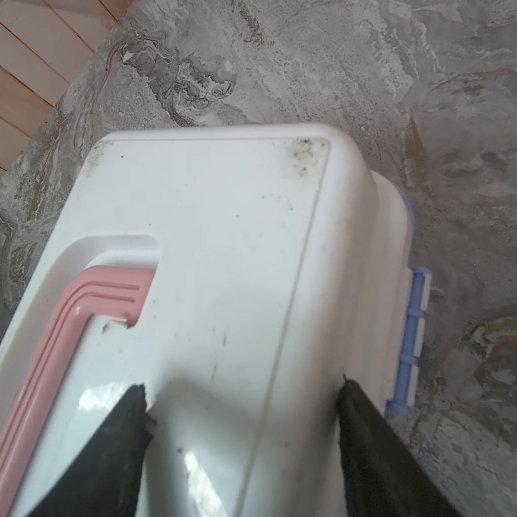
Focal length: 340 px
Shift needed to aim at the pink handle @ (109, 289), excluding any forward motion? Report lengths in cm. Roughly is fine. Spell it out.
Left by five centimetres; up by one centimetre
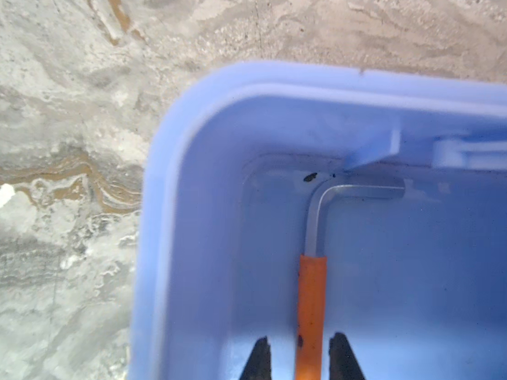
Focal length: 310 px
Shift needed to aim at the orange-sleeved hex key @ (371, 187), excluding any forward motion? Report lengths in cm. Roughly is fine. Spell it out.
Right by four centimetres; up by two centimetres
